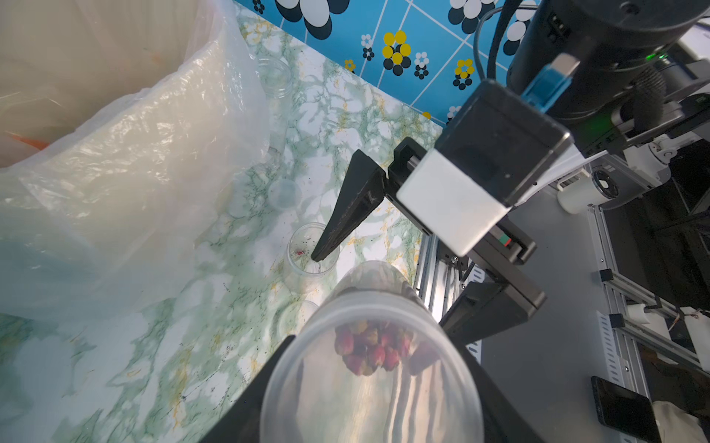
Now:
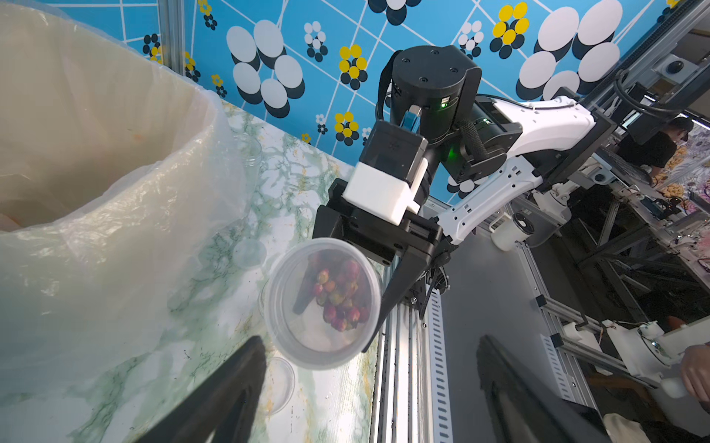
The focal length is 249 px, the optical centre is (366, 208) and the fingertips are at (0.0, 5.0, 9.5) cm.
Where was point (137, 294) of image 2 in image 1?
[143, 247]
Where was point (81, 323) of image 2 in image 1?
[85, 275]
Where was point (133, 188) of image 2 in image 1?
[110, 124]
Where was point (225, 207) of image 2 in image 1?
[241, 149]
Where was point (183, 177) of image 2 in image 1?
[179, 111]
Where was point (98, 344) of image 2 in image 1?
[114, 292]
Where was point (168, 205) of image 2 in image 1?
[163, 147]
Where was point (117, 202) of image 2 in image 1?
[89, 143]
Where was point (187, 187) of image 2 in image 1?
[186, 124]
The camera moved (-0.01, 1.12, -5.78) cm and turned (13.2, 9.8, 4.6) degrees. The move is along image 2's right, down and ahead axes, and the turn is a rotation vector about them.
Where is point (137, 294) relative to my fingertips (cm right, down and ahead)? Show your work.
In image 1: (143, 247)
Lens distortion: small
With the camera's turn undone = (143, 247) rotated by (-13.2, -9.8, -4.6) degrees = (33, 351)
Disparity in x = 33 - 137 = -104 px
Pixels from centre = 33 - 366 = -333 px
Depth = (focal length * move right - pixels from centre * move ahead) / disparity = (249 * (-0.01) - (-333) * (-5.78)) / (-104) = (-2.49 - 1924.74) / (-104) = -1927.23 / (-104) = 18.5 cm
Right of the camera: about -17.1 cm
Down from the camera: about 6.0 cm
Offset = (right, down, depth) - fingertips = (-17.1, 6.0, 18.5) - (0.0, 5.0, 9.5) = (-17.1, 1.0, 9.0) cm
Would closing now pinch that exact spot? no
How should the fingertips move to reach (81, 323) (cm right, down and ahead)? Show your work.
In image 1: (85, 275)
Lens distortion: small
With the camera's turn undone = (85, 275) rotated by (-13.2, -9.8, -4.6) degrees = (-76, 408)
Disparity in x = -76 - 81 = -157 px
Pixels from centre = -76 - 366 = -442 px
Depth = (focal length * move right - pixels from centre * move ahead) / disparity = (249 * (-0.01) - (-442) * (-5.78)) / (-157) = (-2.49 - 2554.76) / (-157) = -2557.25 / (-157) = 16.3 cm
Right of the camera: about -18.7 cm
Down from the camera: about 7.1 cm
Offset = (right, down, depth) - fingertips = (-18.7, 7.1, 16.3) - (0.0, 5.0, 9.5) = (-18.7, 2.1, 6.8) cm
Would closing now pinch that exact spot? no
